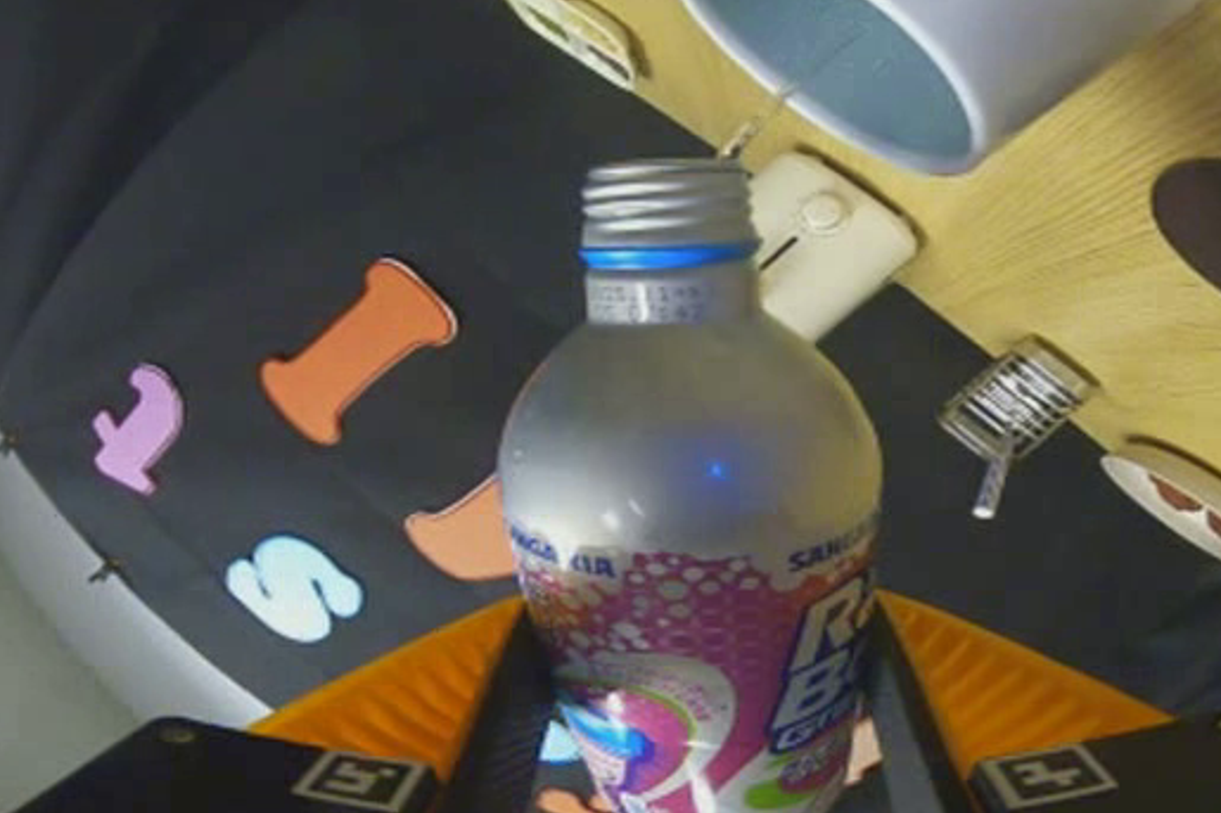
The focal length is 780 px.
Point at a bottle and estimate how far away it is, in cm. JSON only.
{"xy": [691, 468], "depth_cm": 10.1}
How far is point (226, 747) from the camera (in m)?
0.073
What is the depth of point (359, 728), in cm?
9.0
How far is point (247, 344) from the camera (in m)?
0.760
